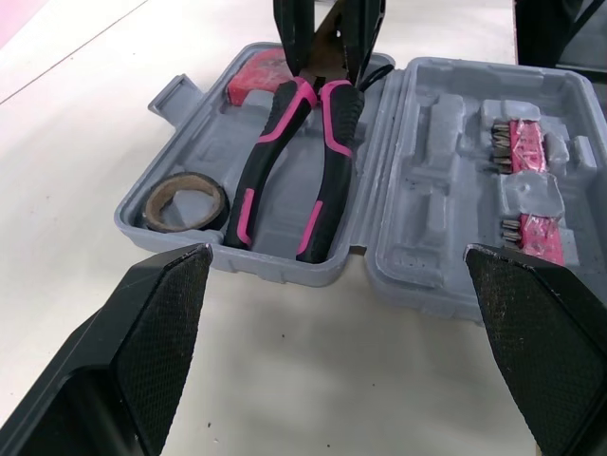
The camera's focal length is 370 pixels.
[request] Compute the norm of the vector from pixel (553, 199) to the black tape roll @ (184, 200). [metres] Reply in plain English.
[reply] Taking depth into account, pixel (553, 199) and the black tape roll @ (184, 200) are 0.193 metres apart.
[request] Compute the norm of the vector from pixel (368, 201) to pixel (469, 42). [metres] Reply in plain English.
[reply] Taking depth into account, pixel (368, 201) and pixel (469, 42) are 0.236 metres apart.
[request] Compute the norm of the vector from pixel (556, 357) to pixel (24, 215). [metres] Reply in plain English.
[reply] Taking depth into account, pixel (556, 357) and pixel (24, 215) are 0.261 metres apart.
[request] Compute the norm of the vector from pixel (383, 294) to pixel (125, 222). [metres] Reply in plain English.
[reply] Taking depth into account, pixel (383, 294) and pixel (125, 222) are 0.134 metres apart.
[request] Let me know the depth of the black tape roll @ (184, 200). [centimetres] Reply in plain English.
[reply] Looking through the camera, the black tape roll @ (184, 200) is about 20.7 centimetres away.
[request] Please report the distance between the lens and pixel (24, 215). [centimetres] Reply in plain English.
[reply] The distance from the camera to pixel (24, 215) is 21.9 centimetres.
